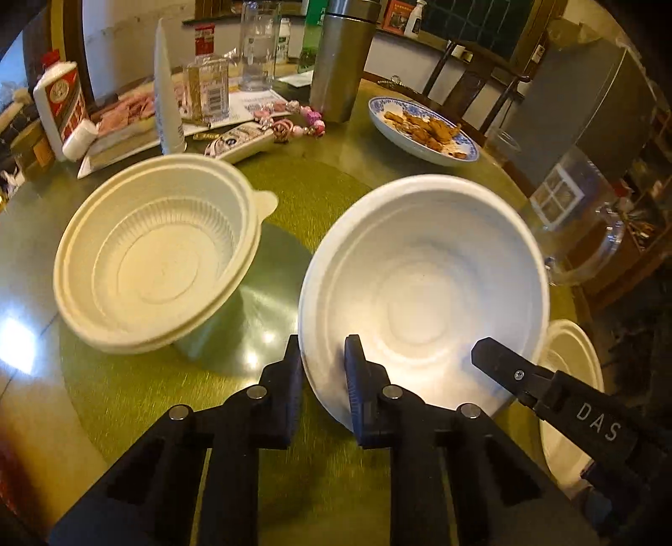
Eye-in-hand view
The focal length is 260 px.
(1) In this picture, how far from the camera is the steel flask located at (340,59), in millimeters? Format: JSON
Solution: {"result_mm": 241}
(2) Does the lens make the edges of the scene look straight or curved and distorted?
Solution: The wide-angle lens makes the scene look curved and distorted.
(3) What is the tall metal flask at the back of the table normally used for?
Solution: Holding drinks
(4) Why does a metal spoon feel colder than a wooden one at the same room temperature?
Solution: Metal conducts heat away from your hand faster than wood does.
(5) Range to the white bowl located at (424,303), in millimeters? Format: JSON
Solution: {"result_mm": 152}
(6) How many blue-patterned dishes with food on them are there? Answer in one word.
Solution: One
